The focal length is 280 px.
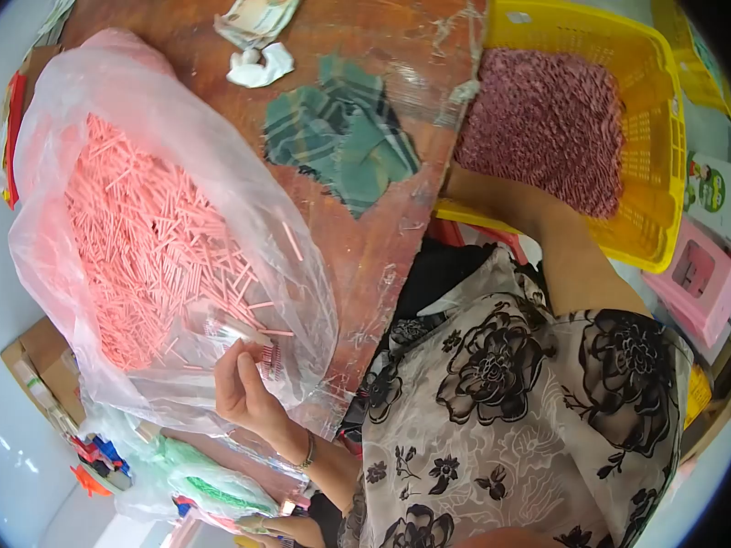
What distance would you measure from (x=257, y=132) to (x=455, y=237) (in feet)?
1.641

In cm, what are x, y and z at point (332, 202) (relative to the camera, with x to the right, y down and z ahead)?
(-3.0, -6.7, 25.4)

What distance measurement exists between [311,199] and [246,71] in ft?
0.472

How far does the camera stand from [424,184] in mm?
231

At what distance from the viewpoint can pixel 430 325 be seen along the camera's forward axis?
0.361 m

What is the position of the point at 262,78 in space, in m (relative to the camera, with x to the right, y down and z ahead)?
(-0.089, -0.177, 0.195)

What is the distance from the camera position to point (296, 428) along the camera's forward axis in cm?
31.8

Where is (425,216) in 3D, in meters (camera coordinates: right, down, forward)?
(0.054, -0.052, 0.243)

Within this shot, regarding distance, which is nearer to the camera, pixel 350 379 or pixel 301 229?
pixel 301 229

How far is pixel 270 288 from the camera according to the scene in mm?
292

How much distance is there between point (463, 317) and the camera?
0.990 feet

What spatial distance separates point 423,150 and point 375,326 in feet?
0.614

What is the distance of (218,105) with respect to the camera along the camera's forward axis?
0.228m

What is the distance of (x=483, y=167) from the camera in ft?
1.860

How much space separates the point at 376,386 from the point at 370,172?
0.838ft

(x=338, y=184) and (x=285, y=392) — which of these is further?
(x=285, y=392)

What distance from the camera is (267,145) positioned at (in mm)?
234

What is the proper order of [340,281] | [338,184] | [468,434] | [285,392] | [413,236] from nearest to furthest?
[468,434] < [338,184] < [413,236] < [340,281] < [285,392]

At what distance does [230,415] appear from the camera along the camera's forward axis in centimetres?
25.3

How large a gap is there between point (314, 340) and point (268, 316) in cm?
6.6

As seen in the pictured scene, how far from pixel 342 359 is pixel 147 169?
0.330 metres

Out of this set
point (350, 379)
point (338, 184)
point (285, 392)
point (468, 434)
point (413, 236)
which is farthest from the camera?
point (285, 392)
